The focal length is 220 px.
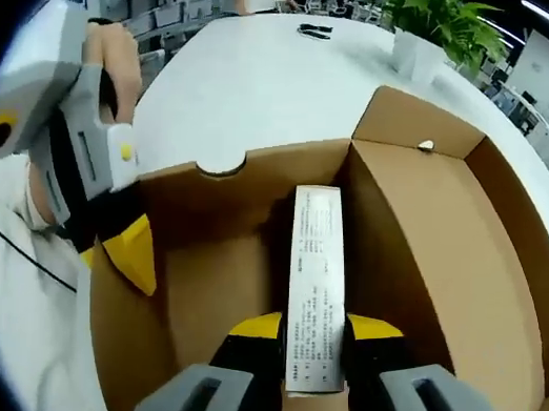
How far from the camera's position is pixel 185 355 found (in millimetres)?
131

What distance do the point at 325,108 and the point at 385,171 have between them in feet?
0.774

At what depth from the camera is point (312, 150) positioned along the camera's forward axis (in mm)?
122

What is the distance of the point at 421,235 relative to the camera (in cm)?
9.0

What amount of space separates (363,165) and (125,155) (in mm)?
126

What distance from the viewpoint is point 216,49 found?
0.510m

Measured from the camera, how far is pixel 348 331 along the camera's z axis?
0.085m

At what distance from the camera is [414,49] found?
356 millimetres

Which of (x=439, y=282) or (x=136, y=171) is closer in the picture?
(x=439, y=282)

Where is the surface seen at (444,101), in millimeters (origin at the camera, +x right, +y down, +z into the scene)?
(411, -275, 390)

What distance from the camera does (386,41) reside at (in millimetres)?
727

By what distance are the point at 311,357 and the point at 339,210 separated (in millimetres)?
82

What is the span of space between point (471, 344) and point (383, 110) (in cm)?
13.9

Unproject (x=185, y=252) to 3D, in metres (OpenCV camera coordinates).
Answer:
(-0.078, 0.039, 0.178)

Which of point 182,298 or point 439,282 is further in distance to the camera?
point 182,298

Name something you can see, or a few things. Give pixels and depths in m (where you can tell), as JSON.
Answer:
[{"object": "potted plant", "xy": [431, 18]}, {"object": "printed pack", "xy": [314, 275], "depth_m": 0.102}, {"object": "open cardboard shoe box", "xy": [479, 265], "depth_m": 0.087}, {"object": "white table", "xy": [258, 76], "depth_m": 0.379}]

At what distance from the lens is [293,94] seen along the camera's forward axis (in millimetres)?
334

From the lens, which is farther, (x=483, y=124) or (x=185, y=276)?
(x=483, y=124)
